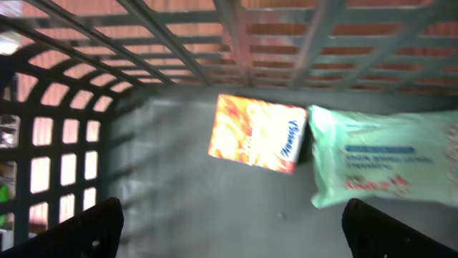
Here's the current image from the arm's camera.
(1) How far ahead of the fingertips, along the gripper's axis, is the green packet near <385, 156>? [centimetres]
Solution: About 7.5 cm.
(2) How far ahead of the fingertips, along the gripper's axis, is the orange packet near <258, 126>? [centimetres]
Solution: About 10.0 cm.
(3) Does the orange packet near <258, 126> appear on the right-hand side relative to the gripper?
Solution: Yes.
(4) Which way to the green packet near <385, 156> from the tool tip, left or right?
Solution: Right.
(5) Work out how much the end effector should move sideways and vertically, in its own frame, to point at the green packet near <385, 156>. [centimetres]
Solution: Right: 11.6 cm; down: 2.1 cm.
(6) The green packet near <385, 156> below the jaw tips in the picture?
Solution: No.
